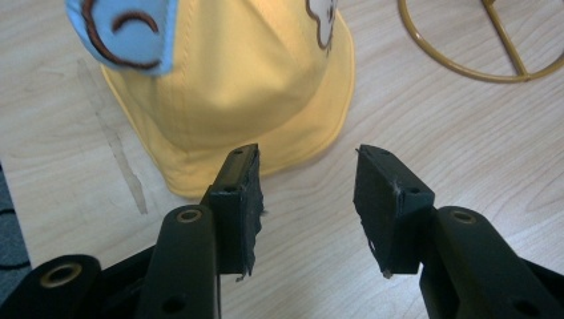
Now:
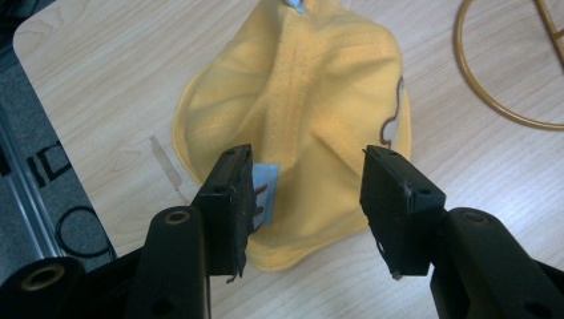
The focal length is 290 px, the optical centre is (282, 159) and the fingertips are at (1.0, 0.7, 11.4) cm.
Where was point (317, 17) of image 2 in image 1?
out of view
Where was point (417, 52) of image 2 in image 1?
[364, 6]
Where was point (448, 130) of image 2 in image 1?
[393, 75]
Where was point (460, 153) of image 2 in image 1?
[403, 97]
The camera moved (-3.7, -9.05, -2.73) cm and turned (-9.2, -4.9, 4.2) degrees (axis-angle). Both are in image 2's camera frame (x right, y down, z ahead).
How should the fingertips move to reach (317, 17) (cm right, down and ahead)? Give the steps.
Same point in image 1: out of view, so can't triangulate
Estimated depth ≈ 14.5 cm
Right of the camera = (x - centre x) × depth / focal length = (317 - 282) × 14.5 / 290 = 1.8 cm
Down from the camera = (y - centre y) × depth / focal length = (17 - 159) × 14.5 / 290 = -7.1 cm
Offset = (right, down, depth) - fingertips = (1.8, -7.1, 14.5) - (1.0, 0.7, 11.4) = (0.8, -7.8, 3.1) cm
Would closing now pinch that exact spot? no
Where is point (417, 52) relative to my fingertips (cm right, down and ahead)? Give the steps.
Same point in image 1: (364, 6)
Lens distortion: small
Corrected for the turn = (364, 6) rotated by (9.2, 4.9, -4.2) degrees = (387, -73)
Parallax in y = -73 - 52 = -125 px
Pixels from centre = -73 - 159 = -232 px
Depth = (focal length × move down - pixels from centre × move ahead) / parallax = (290 × (-9.05) - (-232) × (-2.73)) / (-125) = (-2624.5 - 633.36) / (-125) = -3257.86 / (-125) = 26.1 cm
Right of the camera = (x - centre x) × depth / focal length = (417 - 282) × 26.1 / 290 = 12.2 cm
Down from the camera = (y - centre y) × depth / focal length = (52 - 159) × 26.1 / 290 = -9.6 cm
Offset = (right, down, depth) - fingertips = (12.2, -9.6, 26.1) - (1.0, 0.7, 11.4) = (11.2, -10.3, 14.7) cm
Would closing now pinch that exact spot? no
